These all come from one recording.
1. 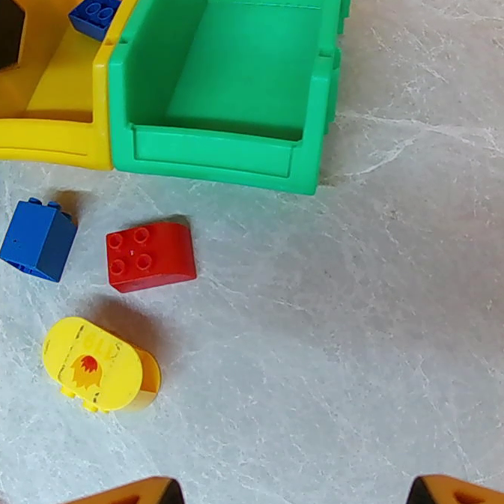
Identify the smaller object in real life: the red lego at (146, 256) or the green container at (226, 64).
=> the red lego
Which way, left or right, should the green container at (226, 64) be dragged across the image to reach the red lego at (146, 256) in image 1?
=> left
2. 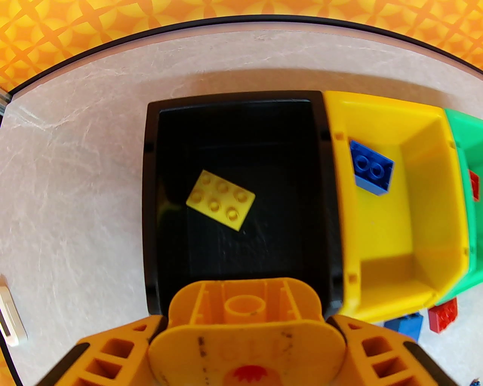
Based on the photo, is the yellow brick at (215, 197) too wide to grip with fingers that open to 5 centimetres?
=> nope
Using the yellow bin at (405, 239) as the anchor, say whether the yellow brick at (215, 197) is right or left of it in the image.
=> left
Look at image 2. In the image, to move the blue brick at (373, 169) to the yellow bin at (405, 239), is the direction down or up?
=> down
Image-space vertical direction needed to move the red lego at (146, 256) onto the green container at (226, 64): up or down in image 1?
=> up
